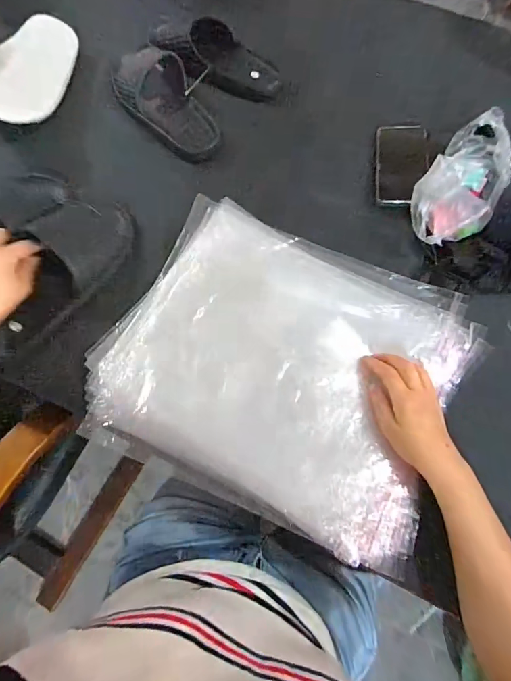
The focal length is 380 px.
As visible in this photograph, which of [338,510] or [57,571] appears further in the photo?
[57,571]

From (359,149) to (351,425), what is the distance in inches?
18.17

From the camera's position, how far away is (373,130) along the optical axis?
0.64 meters

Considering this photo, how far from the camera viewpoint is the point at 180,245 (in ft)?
1.71

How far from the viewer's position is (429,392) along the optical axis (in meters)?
0.44

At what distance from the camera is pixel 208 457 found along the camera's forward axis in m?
0.44

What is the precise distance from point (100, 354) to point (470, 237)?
1.741ft

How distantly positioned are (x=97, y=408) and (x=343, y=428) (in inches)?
11.63

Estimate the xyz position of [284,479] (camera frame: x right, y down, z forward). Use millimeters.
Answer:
(33, 158, 427)

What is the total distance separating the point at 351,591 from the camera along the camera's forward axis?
56.3 cm

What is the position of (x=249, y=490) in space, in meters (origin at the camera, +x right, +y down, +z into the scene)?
(-0.007, 0.172, 0.428)

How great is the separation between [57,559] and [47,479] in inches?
18.24

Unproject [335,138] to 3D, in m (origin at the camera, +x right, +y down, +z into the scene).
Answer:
(0.137, -0.346, 0.640)

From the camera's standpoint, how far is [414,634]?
1.06 meters

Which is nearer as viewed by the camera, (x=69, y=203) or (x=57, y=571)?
(x=69, y=203)

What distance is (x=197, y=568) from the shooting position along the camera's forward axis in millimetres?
428

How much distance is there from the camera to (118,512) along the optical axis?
116.7 cm

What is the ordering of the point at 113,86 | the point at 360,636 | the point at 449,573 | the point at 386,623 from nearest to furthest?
the point at 449,573 < the point at 360,636 < the point at 113,86 < the point at 386,623

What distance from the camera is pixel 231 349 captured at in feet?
1.58

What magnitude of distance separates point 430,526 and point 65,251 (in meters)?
0.57

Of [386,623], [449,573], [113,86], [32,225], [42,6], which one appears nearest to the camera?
[449,573]

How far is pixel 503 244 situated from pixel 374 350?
0.773 feet

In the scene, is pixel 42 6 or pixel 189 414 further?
pixel 42 6
